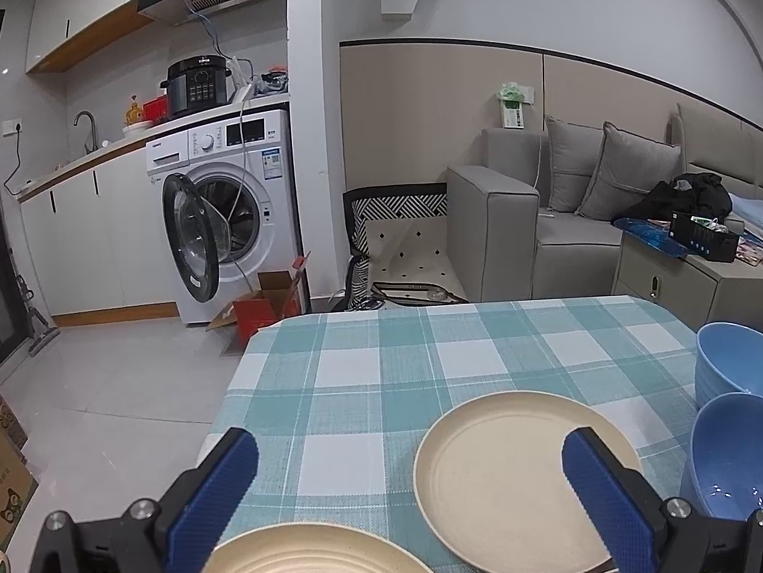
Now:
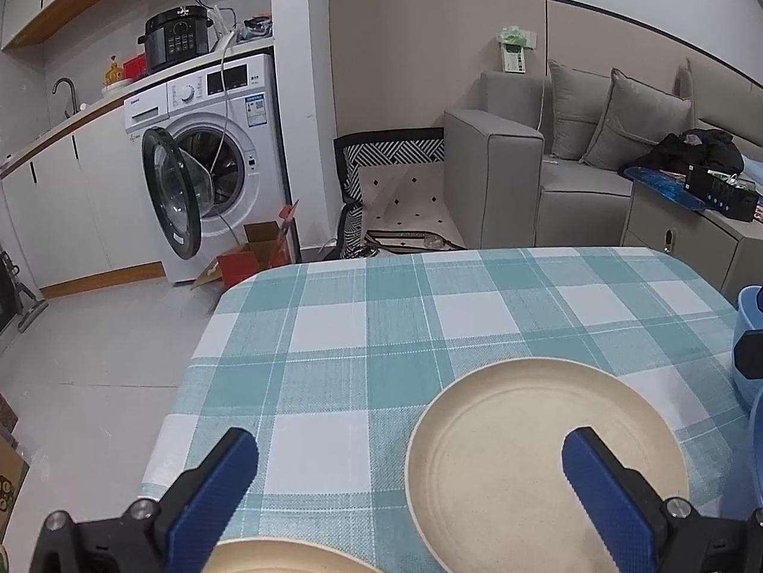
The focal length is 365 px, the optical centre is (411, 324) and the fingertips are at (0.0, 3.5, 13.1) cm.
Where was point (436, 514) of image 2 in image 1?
[441, 509]
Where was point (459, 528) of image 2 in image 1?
[461, 519]
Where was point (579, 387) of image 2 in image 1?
[556, 415]
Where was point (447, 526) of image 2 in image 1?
[450, 518]
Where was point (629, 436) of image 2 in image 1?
[613, 445]
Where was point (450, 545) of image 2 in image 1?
[453, 532]
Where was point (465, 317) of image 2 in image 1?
[462, 360]
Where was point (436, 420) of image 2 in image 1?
[437, 438]
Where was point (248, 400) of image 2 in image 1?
[282, 423]
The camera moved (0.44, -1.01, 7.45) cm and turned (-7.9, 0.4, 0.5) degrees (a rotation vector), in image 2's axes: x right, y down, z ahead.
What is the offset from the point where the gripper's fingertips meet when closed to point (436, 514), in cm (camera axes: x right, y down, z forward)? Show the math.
Match in image 1: (441, 509)
Lens distortion: noticeable, but triangulation still works here
Without the rotation = (441, 509) rotated by (7.9, -0.4, -0.5) degrees = (438, 449)
Parallax in y = 449 - 514 = -65 px
Pixels from centre = 449 - 324 = 125 px
Depth = (focal length * move down - pixels from centre * move ahead) / parallax = (365 * (-1.01) - 125 * 7.45) / (-65) = (-368.65 - 931.25) / (-65) = -1299.9 / (-65) = 20.0 cm
Right of the camera ~ 1.6 cm
Down from the camera ~ 11.5 cm
From the fingertips = (right, down, depth) - fingertips = (1.6, 11.5, 20.0) - (0.0, 3.5, 13.1) = (1.6, 8.0, 6.9) cm
Is that point where the fingertips would close? no
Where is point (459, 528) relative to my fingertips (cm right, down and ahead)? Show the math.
Match in image 1: (461, 519)
Lens distortion: noticeable, but triangulation still works here
Without the rotation = (461, 519) rotated by (7.9, -0.4, -0.5) degrees = (457, 458)
Parallax in y = 458 - 528 = -70 px
Pixels from centre = 458 - 324 = 134 px
Depth = (focal length * move down - pixels from centre * move ahead) / parallax = (365 * (-1.01) - 134 * 7.45) / (-70) = (-368.65 - 998.3) / (-70) = -1366.95 / (-70) = 19.5 cm
Right of the camera ~ 2.9 cm
Down from the camera ~ 12.3 cm
From the fingertips = (right, down, depth) - fingertips = (2.9, 12.3, 19.5) - (0.0, 3.5, 13.1) = (2.9, 8.8, 6.4) cm
Is that point where the fingertips would close? no
